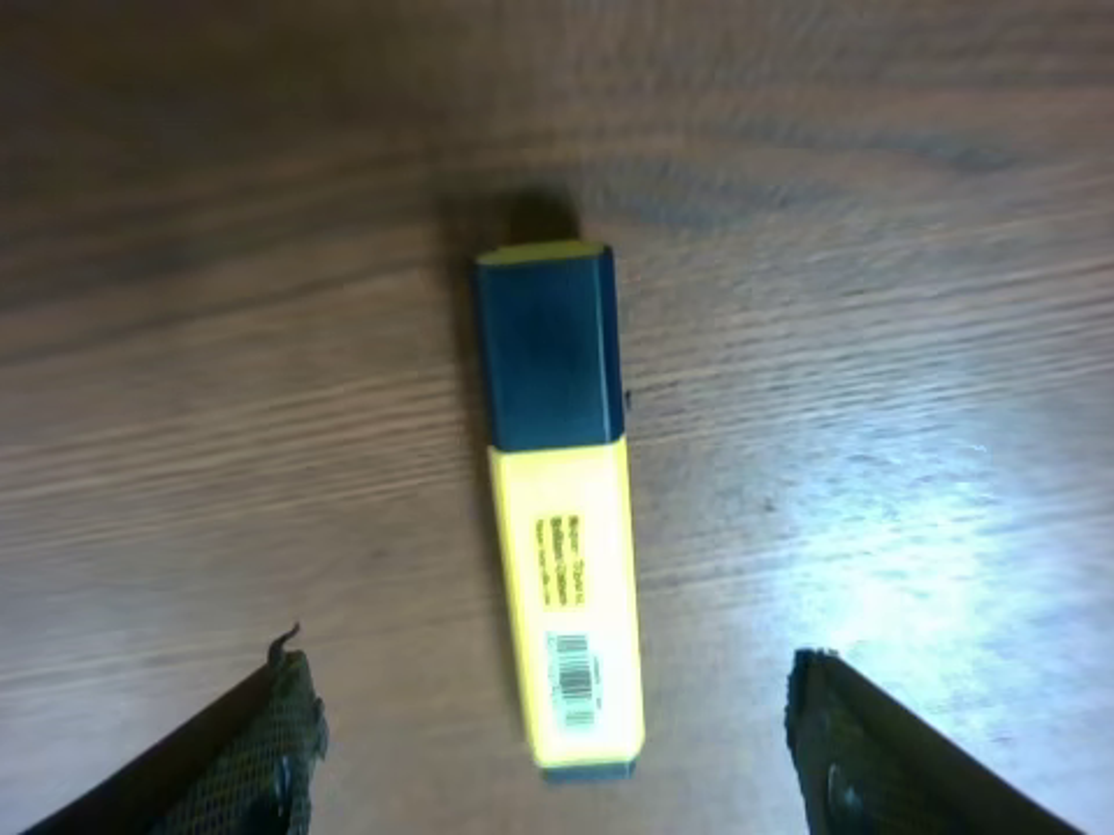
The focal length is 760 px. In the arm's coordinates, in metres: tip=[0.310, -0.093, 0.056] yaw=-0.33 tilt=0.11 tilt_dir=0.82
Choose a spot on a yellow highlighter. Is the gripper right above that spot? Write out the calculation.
Yellow highlighter: at (544, 281)
Where the gripper would land: (548, 515)
Error right in the image ≈ 0.000 m
Error up in the image ≈ 0.044 m
Image right, in the arm's axes = (cos(yaw), sin(yaw)) = (cos(-0.33), sin(-0.33)) = (0.946, -0.324)
Image up, in the arm's axes = (-sin(yaw), cos(yaw)) = (0.324, 0.946)
Move = error right × image right + error up × image up = 0.000 × (0.946, -0.324) + 0.044 × (0.324, 0.946) = (0.014, 0.042) m
Goal = tip + move = (0.310, -0.093) + (0.014, 0.042) = (0.324, -0.051) m
Length of the move = √(0.014² + 0.042²) = 0.044 m
Lined up (within 0.02 m)? 0.044 ≥ 0.02, so no
